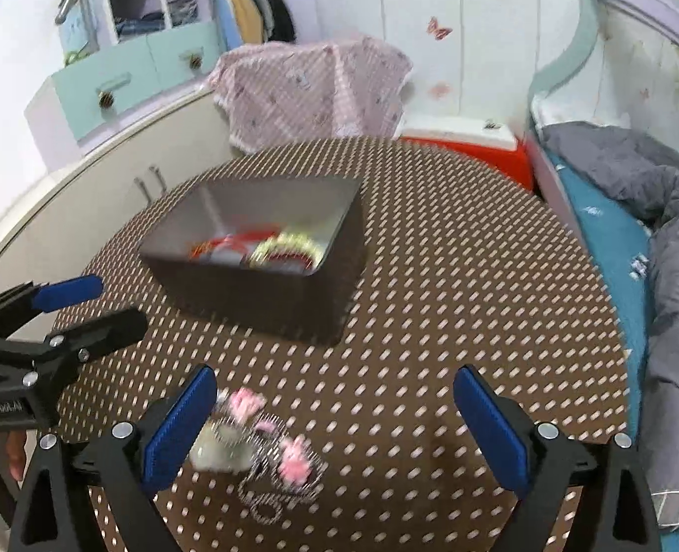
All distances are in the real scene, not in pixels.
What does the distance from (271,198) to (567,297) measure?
0.244 metres

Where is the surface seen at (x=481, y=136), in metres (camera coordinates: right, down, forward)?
(0.634, -0.625, 1.157)

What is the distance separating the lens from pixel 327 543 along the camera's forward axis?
4.10 inches

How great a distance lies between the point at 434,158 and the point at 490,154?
41.40 inches

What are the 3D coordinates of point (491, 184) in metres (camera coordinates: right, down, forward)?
(0.167, -0.101, 0.296)

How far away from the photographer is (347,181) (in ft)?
0.655

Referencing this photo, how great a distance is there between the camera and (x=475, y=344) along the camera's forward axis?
173 mm

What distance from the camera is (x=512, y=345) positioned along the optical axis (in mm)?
169

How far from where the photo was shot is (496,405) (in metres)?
0.079

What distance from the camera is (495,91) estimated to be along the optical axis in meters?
1.200

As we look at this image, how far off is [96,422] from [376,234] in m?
0.276

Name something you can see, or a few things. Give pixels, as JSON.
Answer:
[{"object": "grey-quilted bed", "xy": [656, 238]}]

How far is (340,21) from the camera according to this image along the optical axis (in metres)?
1.158

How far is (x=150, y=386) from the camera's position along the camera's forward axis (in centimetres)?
17.5

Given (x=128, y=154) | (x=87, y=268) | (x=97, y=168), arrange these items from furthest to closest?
(x=128, y=154)
(x=97, y=168)
(x=87, y=268)

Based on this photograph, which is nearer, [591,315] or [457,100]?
[591,315]

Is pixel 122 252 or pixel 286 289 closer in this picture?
pixel 286 289

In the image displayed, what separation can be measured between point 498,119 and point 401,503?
1711 millimetres
